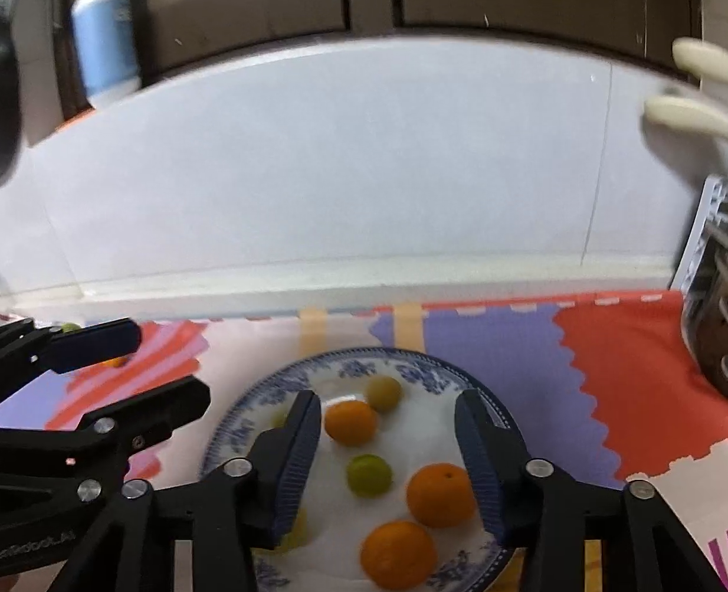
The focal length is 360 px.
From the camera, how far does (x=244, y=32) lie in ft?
0.841

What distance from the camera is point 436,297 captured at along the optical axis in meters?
0.321

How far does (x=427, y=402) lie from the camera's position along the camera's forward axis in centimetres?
25.3

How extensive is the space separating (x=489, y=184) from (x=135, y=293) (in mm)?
375

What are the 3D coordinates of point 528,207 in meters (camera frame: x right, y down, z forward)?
(0.139, -0.076, 0.281)

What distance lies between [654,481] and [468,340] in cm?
19.6

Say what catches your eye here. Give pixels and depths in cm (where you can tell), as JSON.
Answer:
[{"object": "blue-and-white plate", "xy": [442, 367], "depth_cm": 26.9}, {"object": "small yellow-brown fruit", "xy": [386, 393], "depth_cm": 25.0}, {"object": "blue bottle", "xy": [102, 48]}]

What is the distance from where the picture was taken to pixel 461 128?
9.71 inches

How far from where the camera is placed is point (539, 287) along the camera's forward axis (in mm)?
309

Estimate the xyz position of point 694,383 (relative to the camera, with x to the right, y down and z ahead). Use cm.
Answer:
(29.1, 7.8, 21.5)

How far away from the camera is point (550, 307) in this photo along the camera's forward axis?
0.309 metres

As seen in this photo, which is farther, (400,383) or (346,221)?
(346,221)

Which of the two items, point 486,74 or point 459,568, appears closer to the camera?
point 459,568

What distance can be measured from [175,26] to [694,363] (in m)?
0.597

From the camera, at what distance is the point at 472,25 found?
9.56 inches

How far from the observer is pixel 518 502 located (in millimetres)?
69

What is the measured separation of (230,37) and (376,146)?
185 mm

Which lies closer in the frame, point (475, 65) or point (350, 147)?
point (475, 65)
